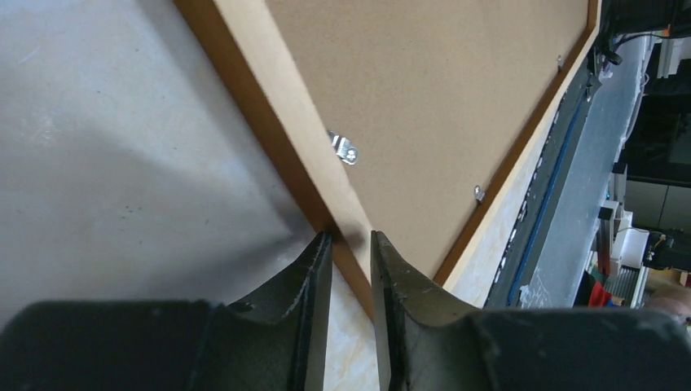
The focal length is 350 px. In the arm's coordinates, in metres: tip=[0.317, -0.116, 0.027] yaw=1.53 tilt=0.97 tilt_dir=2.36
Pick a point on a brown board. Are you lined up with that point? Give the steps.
Brown board: pixel (428, 77)
Where the gripper would land, going straight down: (350, 240)
Gap right in the picture ≈ 0.071 m
Gap up in the picture ≈ 0.073 m
Picture right, in the arm's axes = (cos(yaw), sin(yaw)) = (cos(1.53), sin(1.53)) = (0.041, 0.999)
Picture up, in the arm's axes = (-sin(yaw), cos(yaw)) = (-0.999, 0.041)
Move = gap right × picture right + gap up × picture up = 0.071 × (0.041, 0.999) + 0.073 × (-0.999, 0.041) = (-0.070, 0.074) m
Target = tip + move = (0.317, -0.116) + (-0.070, 0.074) = (0.247, -0.042) m
Distance to move = √((-0.070)² + 0.074²) = 0.102 m
Lined up (within 0.02 m)? 0.102 ≥ 0.02, so no
